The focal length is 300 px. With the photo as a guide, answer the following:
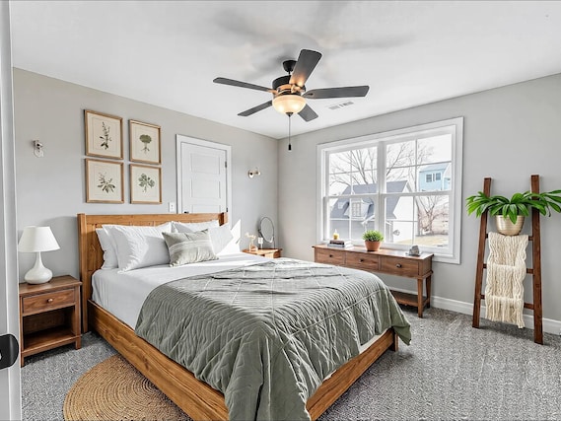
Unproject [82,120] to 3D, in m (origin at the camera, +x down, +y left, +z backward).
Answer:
(-0.93, 2.05, -3.06)

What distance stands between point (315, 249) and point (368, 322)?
7.41ft

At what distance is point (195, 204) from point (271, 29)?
2557mm

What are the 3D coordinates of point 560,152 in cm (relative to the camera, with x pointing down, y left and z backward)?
(-56, -268, -289)

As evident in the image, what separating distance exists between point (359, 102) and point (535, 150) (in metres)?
1.85

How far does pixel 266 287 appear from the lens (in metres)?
2.19

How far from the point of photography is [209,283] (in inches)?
88.7

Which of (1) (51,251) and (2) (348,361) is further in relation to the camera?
(1) (51,251)

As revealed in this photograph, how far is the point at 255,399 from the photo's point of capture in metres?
1.39

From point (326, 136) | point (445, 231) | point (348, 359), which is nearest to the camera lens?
point (348, 359)

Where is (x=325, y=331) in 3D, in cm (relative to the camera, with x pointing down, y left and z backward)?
(74, -28, -183)

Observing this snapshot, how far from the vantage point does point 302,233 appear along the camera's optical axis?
5.07 meters

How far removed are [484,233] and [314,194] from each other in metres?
2.41

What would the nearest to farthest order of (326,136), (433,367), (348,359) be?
(348,359) < (433,367) < (326,136)

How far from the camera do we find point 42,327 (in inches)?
111

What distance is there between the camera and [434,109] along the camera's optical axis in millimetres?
3667

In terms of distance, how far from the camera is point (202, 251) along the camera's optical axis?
3214mm

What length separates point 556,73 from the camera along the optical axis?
2.89 metres

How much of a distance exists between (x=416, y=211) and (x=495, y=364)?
1970 mm

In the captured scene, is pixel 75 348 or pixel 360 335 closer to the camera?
pixel 360 335

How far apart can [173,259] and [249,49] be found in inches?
81.7

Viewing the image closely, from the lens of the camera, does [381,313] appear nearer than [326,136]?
Yes

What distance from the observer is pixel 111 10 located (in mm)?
1931
